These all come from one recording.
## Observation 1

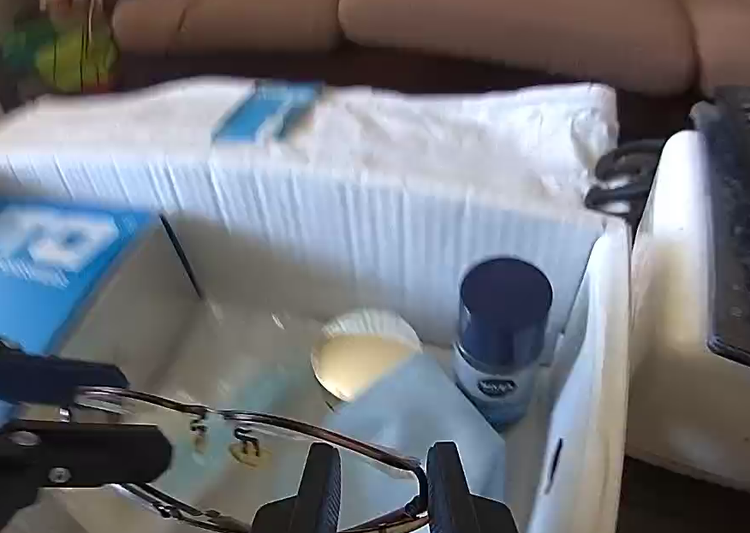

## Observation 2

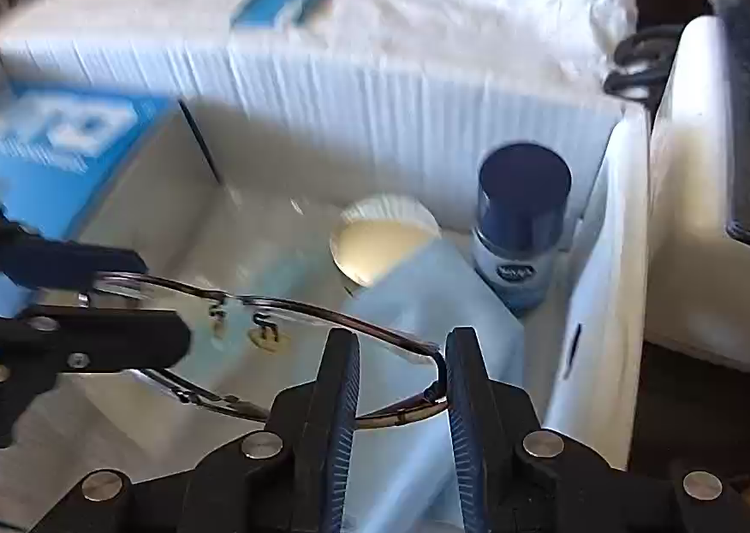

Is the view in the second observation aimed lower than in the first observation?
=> yes
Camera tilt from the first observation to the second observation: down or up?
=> down
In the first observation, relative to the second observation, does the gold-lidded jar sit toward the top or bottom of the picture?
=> bottom
